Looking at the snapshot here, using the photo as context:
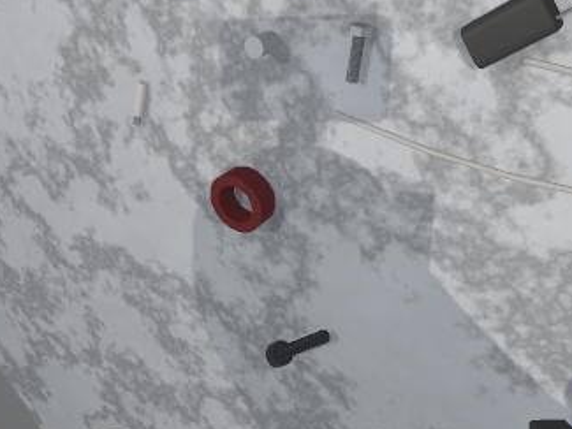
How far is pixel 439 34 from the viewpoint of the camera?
0.30m

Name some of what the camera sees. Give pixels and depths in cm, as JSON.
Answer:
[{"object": "cap", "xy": [263, 44], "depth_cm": 35.1}, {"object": "bolt", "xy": [356, 50], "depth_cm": 32.7}, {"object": "plug", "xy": [516, 23], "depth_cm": 25.7}]

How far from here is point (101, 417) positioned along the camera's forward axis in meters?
0.82

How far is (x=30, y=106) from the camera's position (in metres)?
0.56

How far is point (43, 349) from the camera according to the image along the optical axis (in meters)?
0.81

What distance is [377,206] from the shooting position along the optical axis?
382 mm
